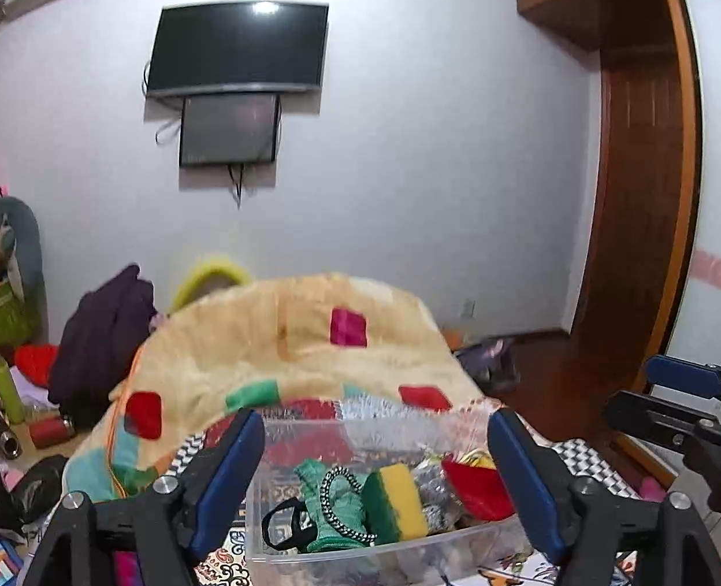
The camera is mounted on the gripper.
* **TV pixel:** [238, 48]
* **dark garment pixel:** [105, 340]
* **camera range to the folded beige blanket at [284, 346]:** 0.7 m.
